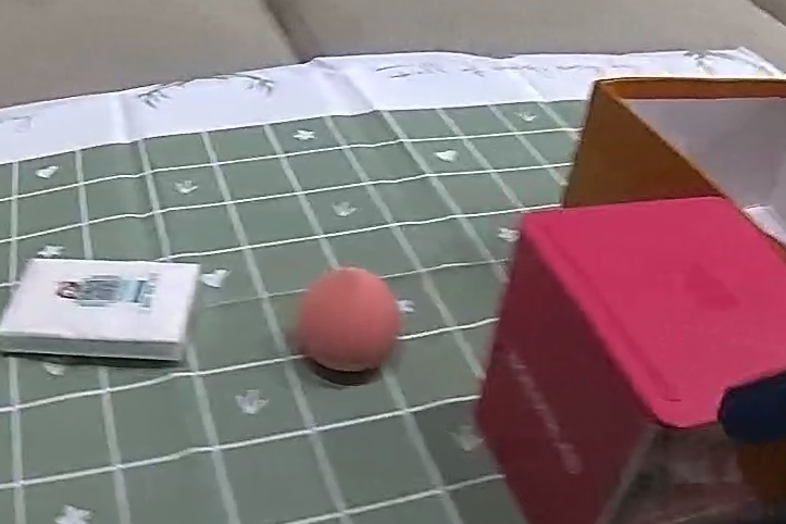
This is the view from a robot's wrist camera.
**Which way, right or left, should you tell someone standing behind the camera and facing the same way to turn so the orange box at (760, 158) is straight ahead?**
right

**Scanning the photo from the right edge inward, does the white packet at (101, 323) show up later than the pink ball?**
yes

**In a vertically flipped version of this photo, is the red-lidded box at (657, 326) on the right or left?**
right

